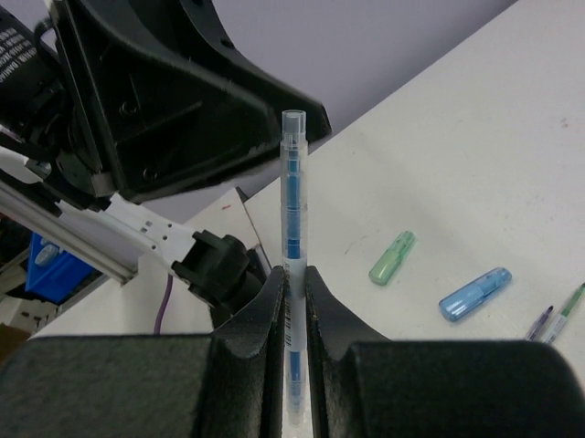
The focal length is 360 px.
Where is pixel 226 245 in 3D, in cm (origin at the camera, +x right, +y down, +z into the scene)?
(-9.4, 2.7, 46.2)

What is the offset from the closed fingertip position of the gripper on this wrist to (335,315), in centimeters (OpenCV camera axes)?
(1.1, 0.6, -5.5)

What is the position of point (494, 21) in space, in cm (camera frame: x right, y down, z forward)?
(37.8, -39.5, 68.9)

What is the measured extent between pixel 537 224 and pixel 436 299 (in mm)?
148

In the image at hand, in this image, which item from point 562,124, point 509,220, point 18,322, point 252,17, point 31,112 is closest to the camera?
point 31,112

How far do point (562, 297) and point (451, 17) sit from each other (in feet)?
1.97

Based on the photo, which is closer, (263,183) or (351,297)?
(351,297)

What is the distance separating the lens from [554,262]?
1.269 feet

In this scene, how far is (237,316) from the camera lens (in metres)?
0.09

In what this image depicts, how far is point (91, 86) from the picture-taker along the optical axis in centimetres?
15.0

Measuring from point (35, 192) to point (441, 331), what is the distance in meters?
0.52

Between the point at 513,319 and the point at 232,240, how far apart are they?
33.9 cm

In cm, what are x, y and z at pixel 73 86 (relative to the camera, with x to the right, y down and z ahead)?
(-10.1, -6.2, 15.8)

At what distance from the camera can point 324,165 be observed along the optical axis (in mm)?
678

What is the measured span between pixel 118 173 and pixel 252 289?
37.2 centimetres

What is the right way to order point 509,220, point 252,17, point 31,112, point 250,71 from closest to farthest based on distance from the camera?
point 250,71 → point 31,112 → point 509,220 → point 252,17

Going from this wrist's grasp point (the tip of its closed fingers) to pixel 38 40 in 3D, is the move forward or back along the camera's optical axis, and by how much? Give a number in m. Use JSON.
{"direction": "forward", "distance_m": 0.056}

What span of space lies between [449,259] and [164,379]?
46.2 centimetres

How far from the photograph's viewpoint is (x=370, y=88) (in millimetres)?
738

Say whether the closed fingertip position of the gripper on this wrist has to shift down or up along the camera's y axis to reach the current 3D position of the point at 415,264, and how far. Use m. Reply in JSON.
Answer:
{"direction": "down", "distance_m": 0.034}

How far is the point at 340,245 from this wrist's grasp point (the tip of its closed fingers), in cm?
40.3

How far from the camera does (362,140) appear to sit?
66.9cm

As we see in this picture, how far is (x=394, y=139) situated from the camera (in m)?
0.63

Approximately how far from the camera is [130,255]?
75.4cm

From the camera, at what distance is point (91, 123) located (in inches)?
6.28

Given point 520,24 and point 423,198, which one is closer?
point 423,198
